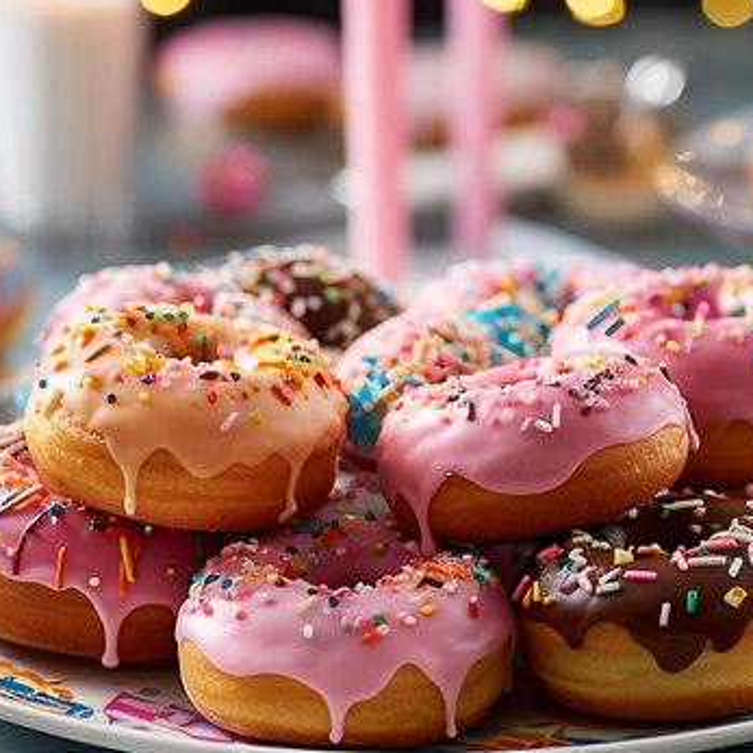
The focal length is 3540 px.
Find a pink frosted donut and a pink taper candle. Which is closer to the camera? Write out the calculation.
Pink frosted donut: at (346, 636), depth ≈ 83.5 cm
Pink taper candle: at (463, 3), depth ≈ 125.2 cm
Depths: 83.5 < 125.2
Answer: pink frosted donut
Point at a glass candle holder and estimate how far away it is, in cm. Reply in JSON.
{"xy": [50, 68], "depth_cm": 138.2}
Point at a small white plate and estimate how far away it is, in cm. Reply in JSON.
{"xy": [487, 745], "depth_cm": 84.3}
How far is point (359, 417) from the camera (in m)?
0.92
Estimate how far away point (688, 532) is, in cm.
87.4
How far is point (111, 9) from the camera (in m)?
1.39
